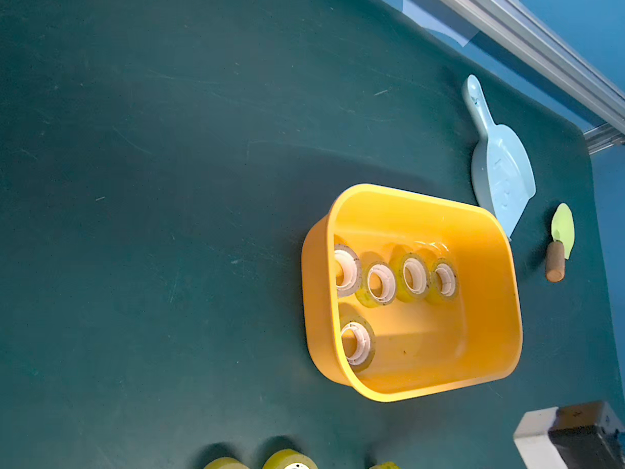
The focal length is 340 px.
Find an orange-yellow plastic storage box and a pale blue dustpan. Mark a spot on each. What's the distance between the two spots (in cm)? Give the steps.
Orange-yellow plastic storage box: pixel (448, 345), depth ~ 38.8 cm
Pale blue dustpan: pixel (503, 181), depth ~ 47.7 cm
Offset across the image ~ 22.7 cm
Depth offset = 47.7 - 38.8 = 8.9 cm
Distance = sqrt(offset across the image**2 + depth offset**2) = sqrt(22.7**2 + 8.9**2) = 24.4 cm
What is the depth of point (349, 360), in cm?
30.6
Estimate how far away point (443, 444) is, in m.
0.37
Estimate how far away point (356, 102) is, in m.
0.38
